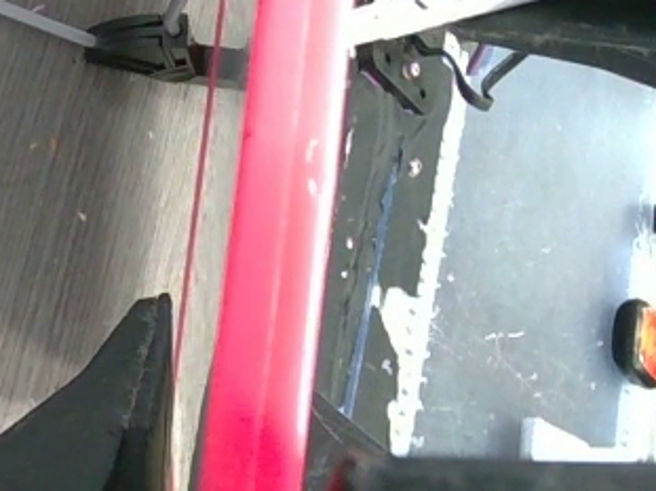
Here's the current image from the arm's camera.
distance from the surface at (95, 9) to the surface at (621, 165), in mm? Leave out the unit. 605
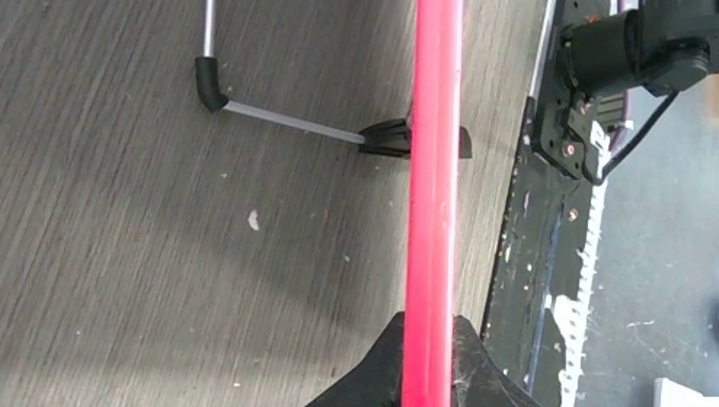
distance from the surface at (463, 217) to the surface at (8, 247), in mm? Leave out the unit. 275
